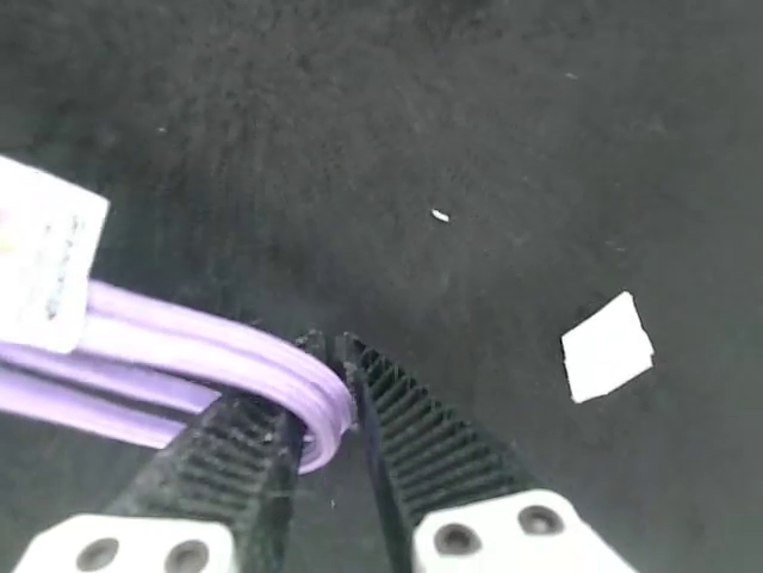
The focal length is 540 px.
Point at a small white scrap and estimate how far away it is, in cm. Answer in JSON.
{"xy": [609, 349], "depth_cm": 14.5}
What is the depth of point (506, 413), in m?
0.14
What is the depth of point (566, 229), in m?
0.13
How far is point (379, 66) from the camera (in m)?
0.12
